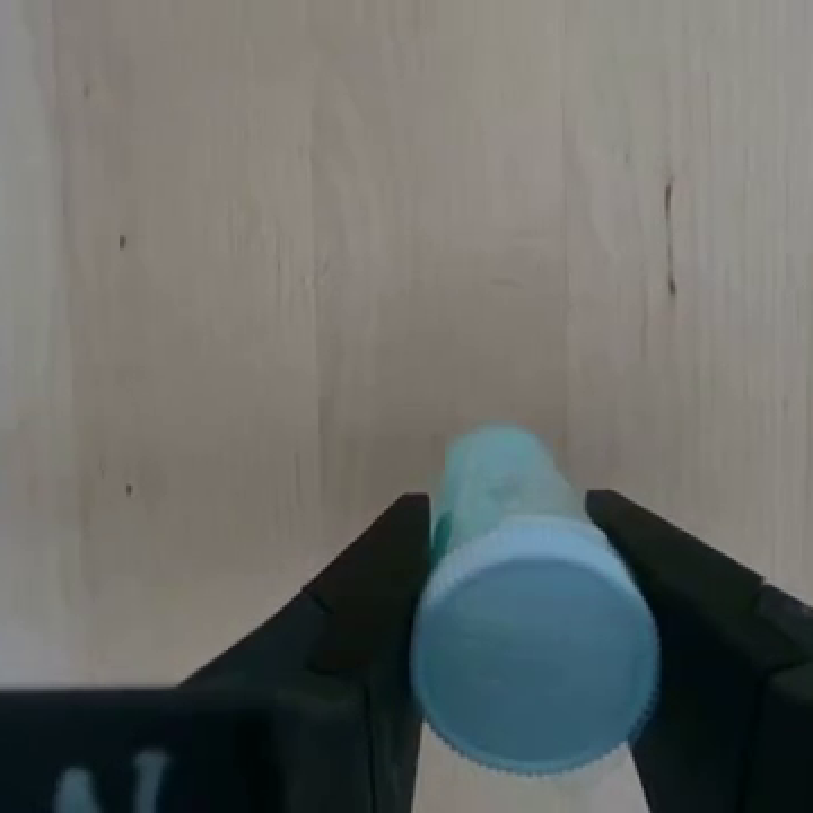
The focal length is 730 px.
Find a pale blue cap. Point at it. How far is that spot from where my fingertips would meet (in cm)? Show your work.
Where the fingertips would meet: at (519, 527), depth ≈ 10.9 cm
Pale blue cap: at (531, 640), depth ≈ 7.4 cm
Ahead = object depth − fingertip depth = 7.4 − 10.9 = -3.5 cm
Right of the fingertips ≈ -0.2 cm
Down from the fingertips ≈ 0.6 cm
Total distance = √(ahead² + right² + down²) = √((-3.5)² + (-0.2)² + 0.6²) = 3.6 cm
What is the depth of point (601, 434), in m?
0.14
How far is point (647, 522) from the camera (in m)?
0.09
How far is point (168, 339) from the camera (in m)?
0.14
